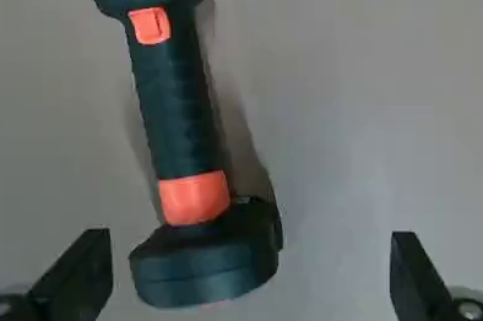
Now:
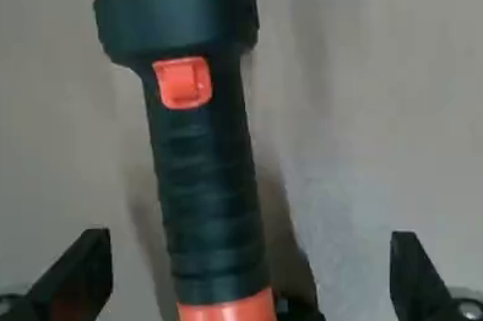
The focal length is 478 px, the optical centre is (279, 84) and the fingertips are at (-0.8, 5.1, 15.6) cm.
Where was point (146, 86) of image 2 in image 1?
[126, 28]
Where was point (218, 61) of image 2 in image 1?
[174, 10]
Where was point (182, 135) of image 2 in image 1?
[151, 62]
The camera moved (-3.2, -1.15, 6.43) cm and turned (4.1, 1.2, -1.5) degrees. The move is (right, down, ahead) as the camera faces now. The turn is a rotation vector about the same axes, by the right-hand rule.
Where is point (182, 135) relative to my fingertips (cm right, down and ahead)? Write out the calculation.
In image 1: (151, 62)
Lens distortion: small
Without the rotation = (151, 62) rotated by (-4.1, -1.2, 1.5) degrees = (141, 93)
Parallax in y = 93 - 135 = -42 px
Pixels from centre = 93 - 84 = 9 px
Depth = (focal length * move down - pixels from centre * move ahead) / parallax = (478 * (-1.15) - 9 * 6.43) / (-42) = (-549.7 - 57.87) / (-42) = -607.57 / (-42) = 14.5 cm
Right of the camera = (x - centre x) * depth / focal length = (182 - 279) * 14.5 / 478 = -2.9 cm
Down from the camera = (y - centre y) * depth / focal length = (135 - 84) * 14.5 / 478 = 1.5 cm
From the fingertips = (right, down, depth) - fingertips = (-2.9, 1.5, 14.5) - (-0.8, 5.1, 15.6) = (-2.1, -3.6, -1.1) cm
Between the fingers? no
